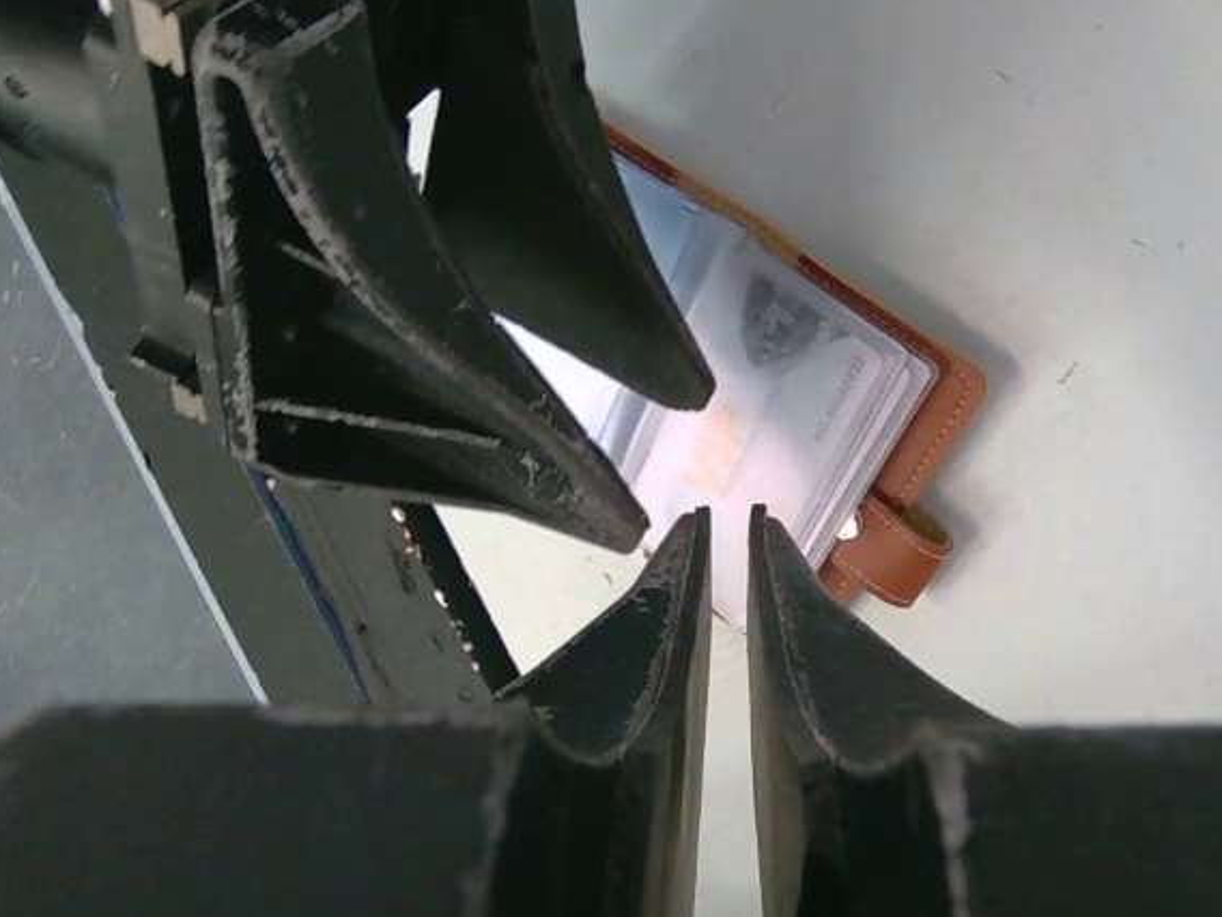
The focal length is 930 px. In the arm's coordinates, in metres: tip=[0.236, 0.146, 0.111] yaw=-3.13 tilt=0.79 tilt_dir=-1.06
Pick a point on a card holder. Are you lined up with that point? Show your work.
Card holder: at (891, 552)
Where the gripper would land, going straight down: (883, 429)
Gap right in the picture ≈ 0.002 m
Gap up in the picture ≈ -0.032 m
Picture right, in the arm's axes = (cos(yaw), sin(yaw)) = (cos(-3.13), sin(-3.13)) = (-1.000, -0.012)
Picture up, in the arm's axes = (-sin(yaw), cos(yaw)) = (0.012, -1.000)
Move = gap right × picture right + gap up × picture up = 0.002 × (-1.000, -0.012) + (-0.032) × (0.012, -1.000) = (-0.002, 0.032) m
Target = tip + move = (0.236, 0.146) + (-0.002, 0.032) = (0.234, 0.178) m
Length of the move = √((-0.002)² + 0.032²) = 0.032 m
Lined up (within 0.02 m)? 0.032 ≥ 0.02, so no
